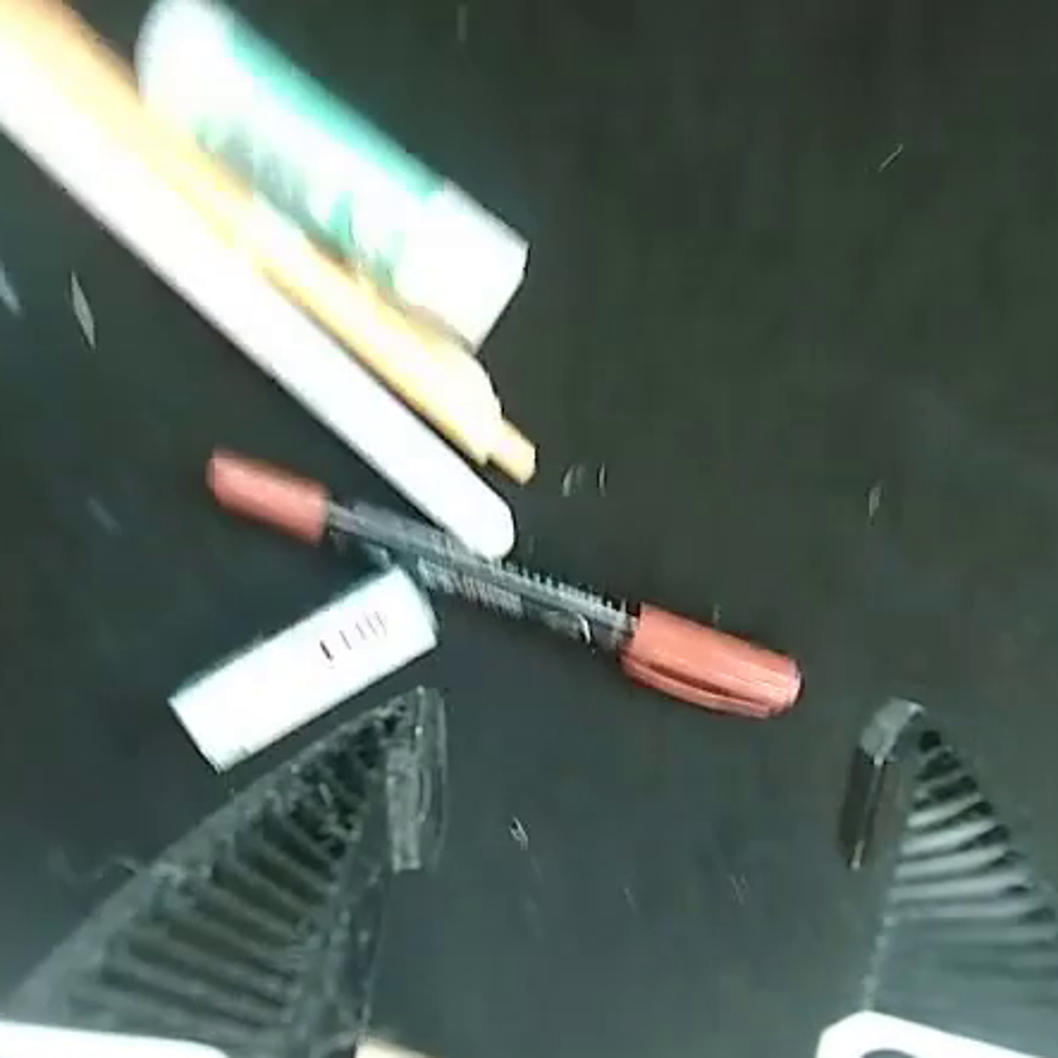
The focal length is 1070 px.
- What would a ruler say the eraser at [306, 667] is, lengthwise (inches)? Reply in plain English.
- The object referred to as the eraser at [306, 667] is roughly 2.5in long.
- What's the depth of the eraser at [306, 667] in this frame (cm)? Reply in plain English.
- The eraser at [306, 667] is at a depth of 24.9cm.
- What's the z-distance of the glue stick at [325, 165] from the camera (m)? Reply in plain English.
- In this image, the depth of the glue stick at [325, 165] is roughly 0.244m.
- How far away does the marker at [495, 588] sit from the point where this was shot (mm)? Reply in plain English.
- From where the picture was taken, the marker at [495, 588] is about 261mm away.
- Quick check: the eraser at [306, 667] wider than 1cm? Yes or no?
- Yes
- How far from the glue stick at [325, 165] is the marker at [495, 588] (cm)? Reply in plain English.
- The distance of the marker at [495, 588] from the glue stick at [325, 165] is about 10.4cm.
